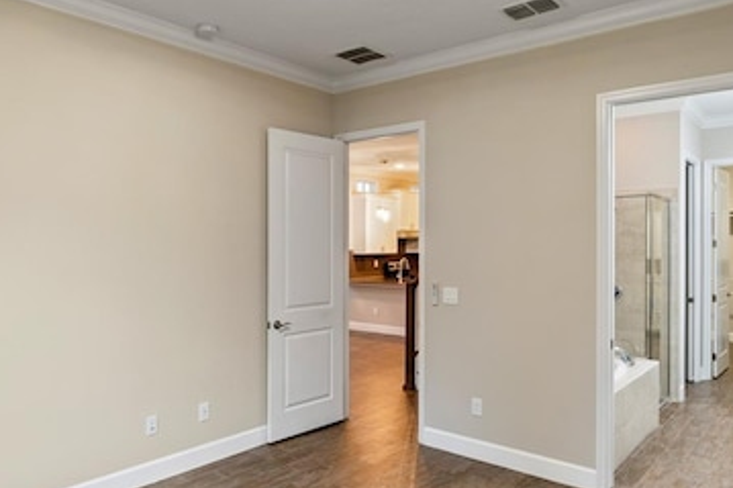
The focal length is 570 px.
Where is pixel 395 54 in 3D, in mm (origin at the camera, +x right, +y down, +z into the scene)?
(200, -1358, 4090)

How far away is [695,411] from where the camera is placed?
198 inches

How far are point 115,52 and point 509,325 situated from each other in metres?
3.00

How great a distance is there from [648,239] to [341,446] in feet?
11.1

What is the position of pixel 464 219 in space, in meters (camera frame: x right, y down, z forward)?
(0.68, -0.17, 4.01)

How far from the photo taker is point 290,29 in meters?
3.62

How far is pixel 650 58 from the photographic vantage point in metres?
3.27

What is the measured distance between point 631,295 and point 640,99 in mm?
2682

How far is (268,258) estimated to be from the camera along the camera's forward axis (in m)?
4.19

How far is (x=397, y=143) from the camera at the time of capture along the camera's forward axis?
769cm

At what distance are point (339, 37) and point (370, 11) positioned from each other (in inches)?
18.5

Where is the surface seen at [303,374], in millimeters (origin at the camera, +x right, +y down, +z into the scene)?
(-501, 1029, 4416)

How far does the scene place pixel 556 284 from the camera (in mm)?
3576

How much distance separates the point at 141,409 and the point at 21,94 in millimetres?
1922

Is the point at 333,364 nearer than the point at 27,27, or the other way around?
the point at 27,27

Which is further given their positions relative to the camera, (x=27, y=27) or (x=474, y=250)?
(x=474, y=250)

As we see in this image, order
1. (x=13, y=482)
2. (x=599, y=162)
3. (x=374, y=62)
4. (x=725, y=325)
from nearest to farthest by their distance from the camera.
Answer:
(x=13, y=482) → (x=599, y=162) → (x=374, y=62) → (x=725, y=325)

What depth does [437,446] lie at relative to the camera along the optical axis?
4.12 meters

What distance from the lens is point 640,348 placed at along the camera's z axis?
17.6ft

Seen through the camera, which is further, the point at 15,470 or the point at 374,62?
the point at 374,62

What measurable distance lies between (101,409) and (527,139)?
3.10 meters

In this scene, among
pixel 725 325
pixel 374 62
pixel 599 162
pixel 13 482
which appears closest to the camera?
pixel 13 482

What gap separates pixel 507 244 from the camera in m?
3.80
